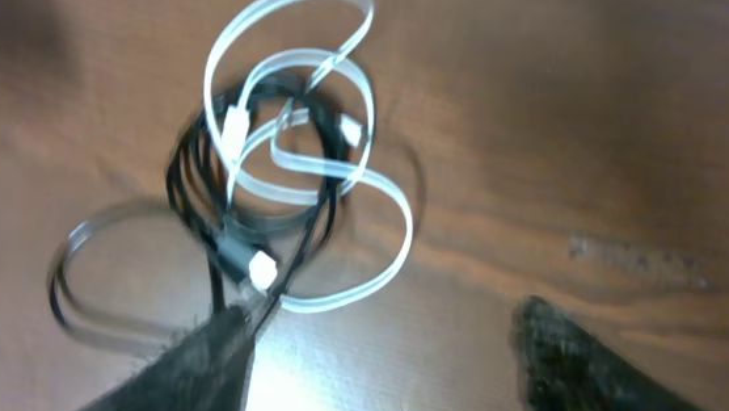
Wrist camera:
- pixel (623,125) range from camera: 25 cm
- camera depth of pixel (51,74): 30 cm
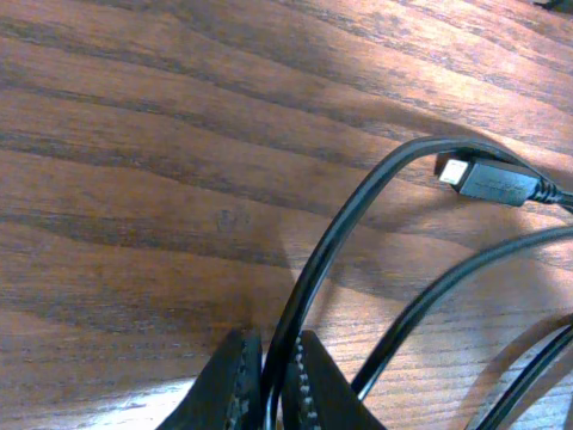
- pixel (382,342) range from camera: 11 cm
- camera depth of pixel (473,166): 11 cm
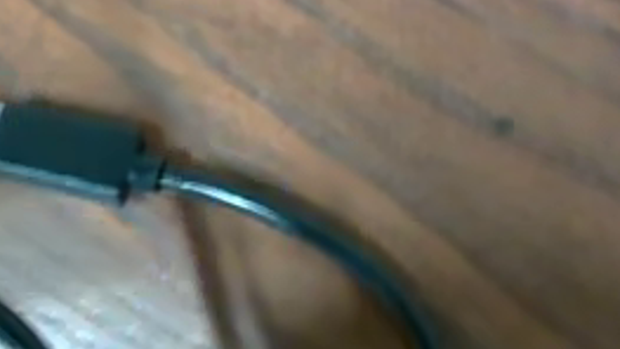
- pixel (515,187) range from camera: 14 cm
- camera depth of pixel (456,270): 14 cm
